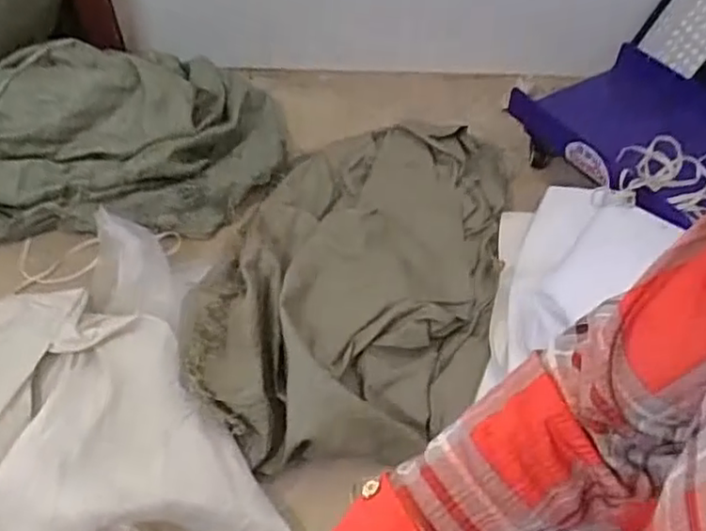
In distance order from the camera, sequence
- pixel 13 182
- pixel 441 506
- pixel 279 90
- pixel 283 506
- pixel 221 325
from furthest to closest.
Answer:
pixel 279 90 > pixel 13 182 > pixel 221 325 > pixel 283 506 > pixel 441 506

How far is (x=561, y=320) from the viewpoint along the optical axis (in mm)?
902

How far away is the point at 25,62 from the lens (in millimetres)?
1091

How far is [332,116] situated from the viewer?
5.049ft

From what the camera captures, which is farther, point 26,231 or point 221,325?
point 26,231

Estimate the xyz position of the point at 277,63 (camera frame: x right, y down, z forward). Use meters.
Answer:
(-0.159, -0.425, 1.441)

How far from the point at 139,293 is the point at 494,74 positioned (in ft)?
3.01

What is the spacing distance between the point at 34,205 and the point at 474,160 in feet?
2.47

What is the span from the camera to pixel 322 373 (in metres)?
0.80

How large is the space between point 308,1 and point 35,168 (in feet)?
1.72

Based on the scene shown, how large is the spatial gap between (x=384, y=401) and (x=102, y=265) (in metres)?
0.48

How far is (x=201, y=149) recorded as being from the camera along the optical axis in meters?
1.15

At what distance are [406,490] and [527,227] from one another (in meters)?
0.83

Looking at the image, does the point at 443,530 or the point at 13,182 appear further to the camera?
the point at 13,182

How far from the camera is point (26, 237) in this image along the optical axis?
43.35 inches

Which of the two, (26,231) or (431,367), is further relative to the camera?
(26,231)

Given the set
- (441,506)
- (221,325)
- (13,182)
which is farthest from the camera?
(13,182)

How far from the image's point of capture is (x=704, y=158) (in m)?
1.18

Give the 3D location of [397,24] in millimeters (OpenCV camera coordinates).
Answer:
(78, -419, 1193)

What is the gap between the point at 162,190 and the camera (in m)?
1.12

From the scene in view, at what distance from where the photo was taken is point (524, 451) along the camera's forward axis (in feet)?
1.08

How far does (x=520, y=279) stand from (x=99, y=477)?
66.6 centimetres

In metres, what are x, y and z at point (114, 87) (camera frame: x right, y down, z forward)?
(-0.393, -0.291, 1.115)
